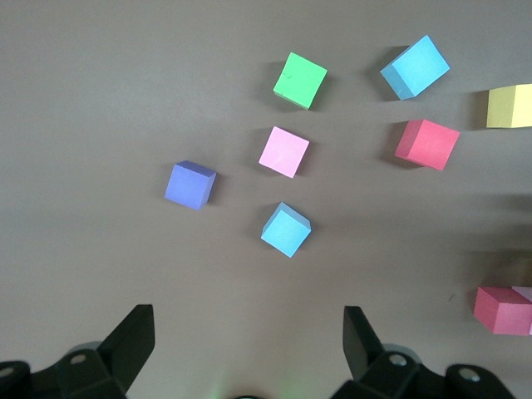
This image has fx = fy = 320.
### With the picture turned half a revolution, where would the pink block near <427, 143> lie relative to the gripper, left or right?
left

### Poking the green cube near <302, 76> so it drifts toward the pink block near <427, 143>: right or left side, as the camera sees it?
left

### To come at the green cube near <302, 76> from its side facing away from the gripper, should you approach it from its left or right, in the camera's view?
right

